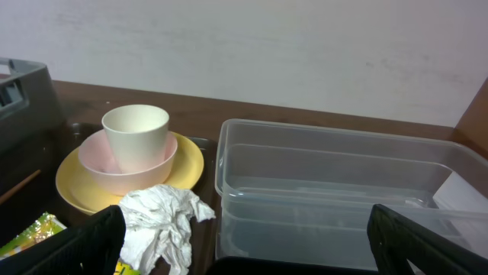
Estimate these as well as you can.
the white cup distance from fingertips (meters): 0.27
forward gap from the jaw tips along the gripper's pointing direction to the tissue (meters): 0.13
the tissue L/R of the fingertips: left
